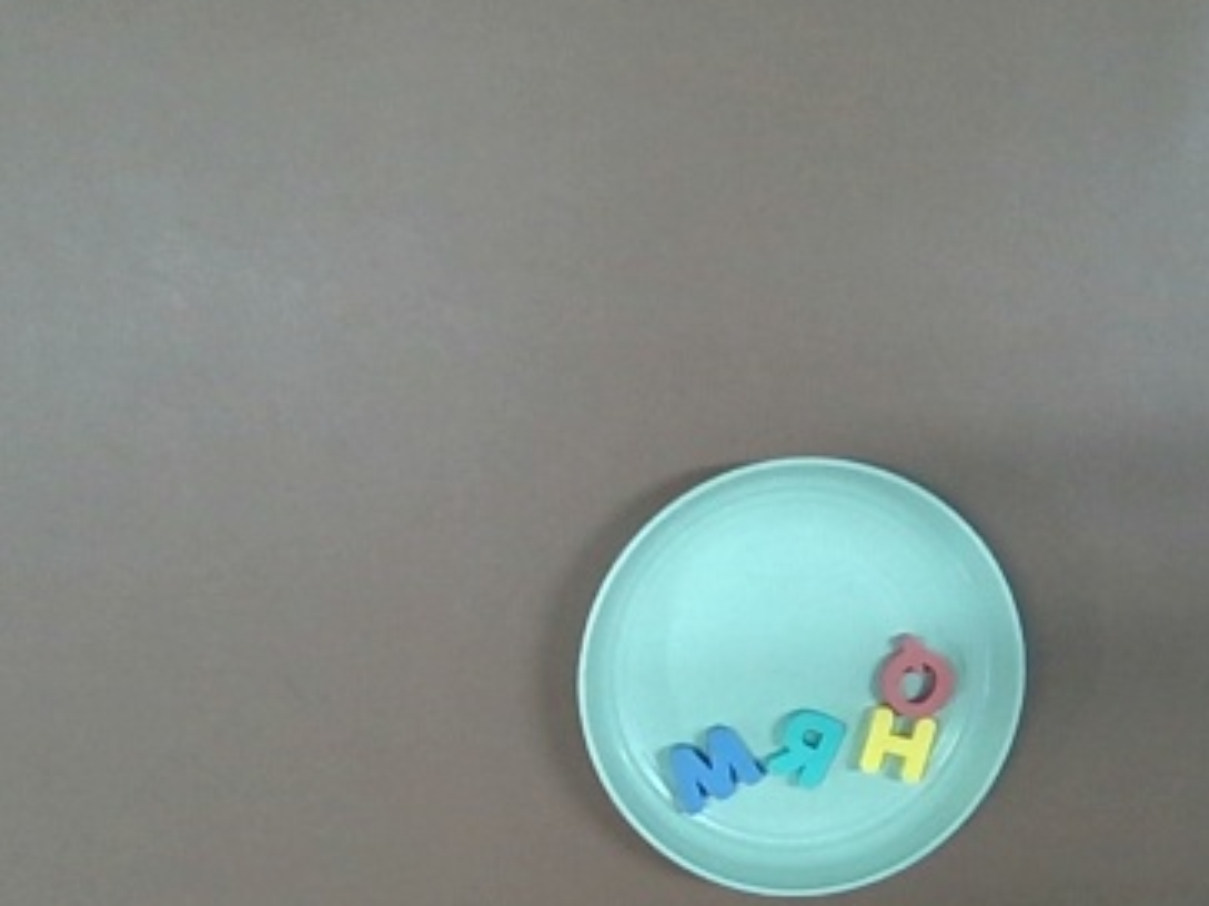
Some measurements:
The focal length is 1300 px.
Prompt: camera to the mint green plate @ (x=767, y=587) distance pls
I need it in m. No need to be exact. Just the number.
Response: 0.59

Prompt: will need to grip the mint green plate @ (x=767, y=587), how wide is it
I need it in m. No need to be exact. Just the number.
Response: 0.20

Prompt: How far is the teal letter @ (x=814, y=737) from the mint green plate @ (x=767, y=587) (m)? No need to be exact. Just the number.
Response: 0.07

